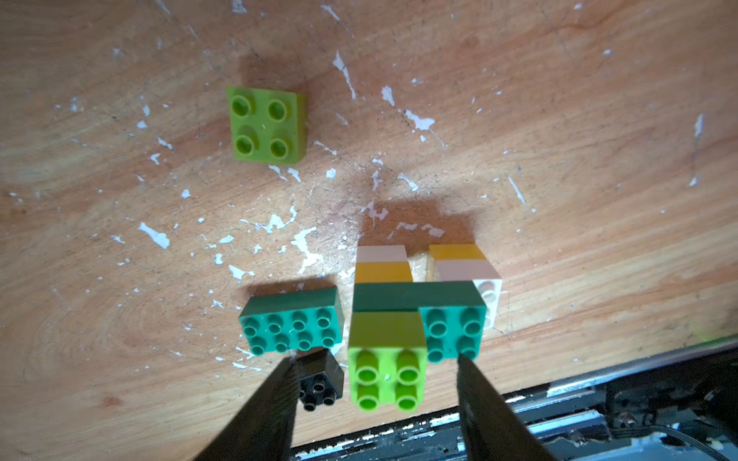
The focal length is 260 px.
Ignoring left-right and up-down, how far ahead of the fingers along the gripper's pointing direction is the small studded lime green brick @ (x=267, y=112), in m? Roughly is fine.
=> 0.07
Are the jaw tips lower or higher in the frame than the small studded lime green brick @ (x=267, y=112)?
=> lower
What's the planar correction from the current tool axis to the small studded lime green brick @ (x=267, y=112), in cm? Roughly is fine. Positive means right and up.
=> (-5, 8)
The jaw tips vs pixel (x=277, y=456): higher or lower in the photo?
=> higher
